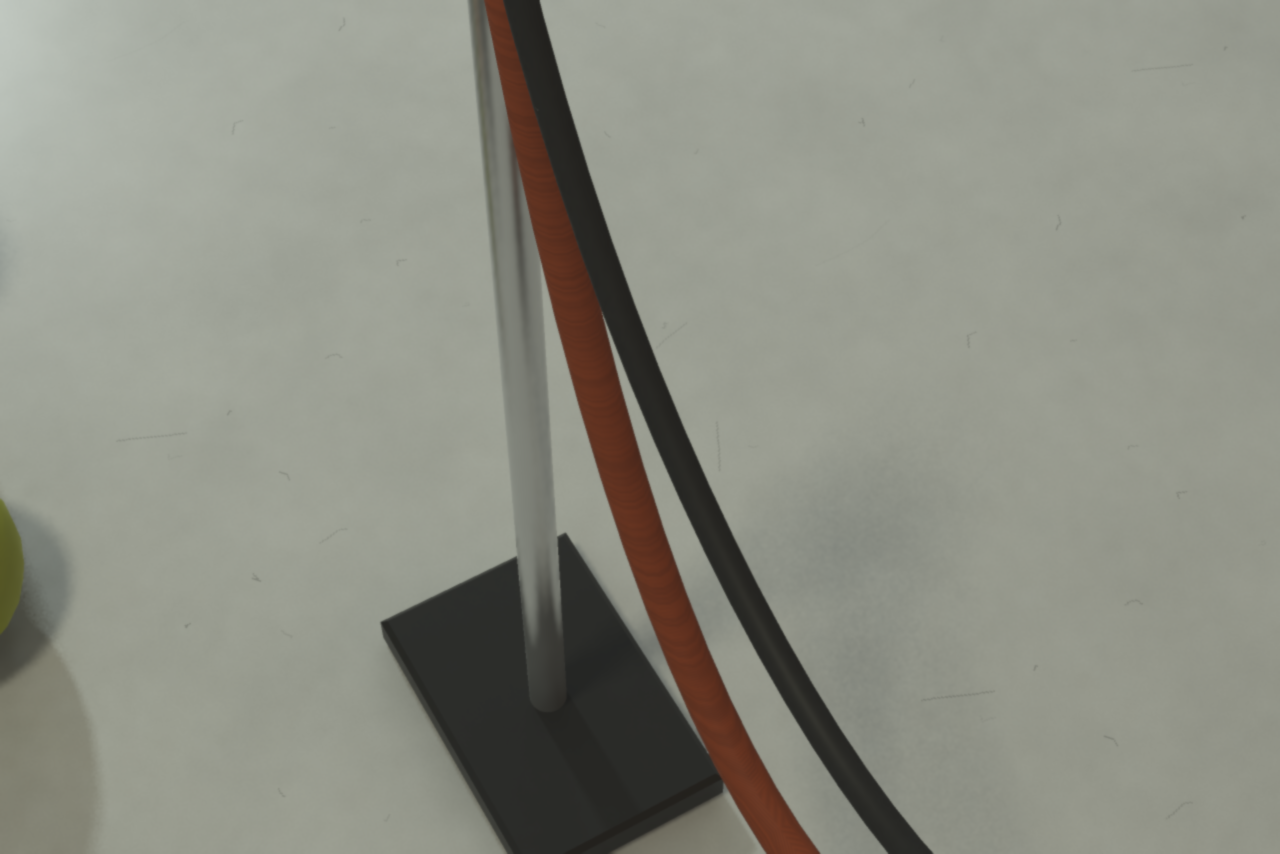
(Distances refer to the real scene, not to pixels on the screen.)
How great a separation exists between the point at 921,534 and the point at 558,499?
12.9 cm

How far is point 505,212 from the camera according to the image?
1.755 ft

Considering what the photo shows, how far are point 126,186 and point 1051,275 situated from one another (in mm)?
359

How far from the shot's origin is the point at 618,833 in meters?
0.73

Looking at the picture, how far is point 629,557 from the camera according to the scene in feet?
1.84

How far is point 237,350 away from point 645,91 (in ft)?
0.65

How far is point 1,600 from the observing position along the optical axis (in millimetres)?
745

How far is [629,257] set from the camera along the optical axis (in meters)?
0.87

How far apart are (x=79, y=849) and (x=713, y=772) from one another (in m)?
0.21

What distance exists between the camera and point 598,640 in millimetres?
764

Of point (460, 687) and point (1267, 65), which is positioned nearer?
point (460, 687)

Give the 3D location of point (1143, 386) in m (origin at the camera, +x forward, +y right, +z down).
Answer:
(0.840, 0.185, -0.015)

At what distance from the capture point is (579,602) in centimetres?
77.2

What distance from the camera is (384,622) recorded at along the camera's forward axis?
769 mm

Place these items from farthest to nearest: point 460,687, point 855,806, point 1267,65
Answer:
point 1267,65 → point 460,687 → point 855,806

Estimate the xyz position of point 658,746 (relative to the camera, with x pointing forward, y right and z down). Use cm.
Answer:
(74.3, 0.6, 10.4)

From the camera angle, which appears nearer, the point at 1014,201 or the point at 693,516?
the point at 693,516

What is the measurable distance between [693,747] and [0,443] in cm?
28.0

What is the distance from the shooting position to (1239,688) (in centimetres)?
77.1

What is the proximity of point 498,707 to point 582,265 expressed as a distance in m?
0.27

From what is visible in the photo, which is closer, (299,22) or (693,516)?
(693,516)

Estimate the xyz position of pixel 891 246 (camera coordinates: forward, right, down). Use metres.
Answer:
(0.876, 0.096, -0.069)

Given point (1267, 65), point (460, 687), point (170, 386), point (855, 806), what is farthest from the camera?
point (1267, 65)
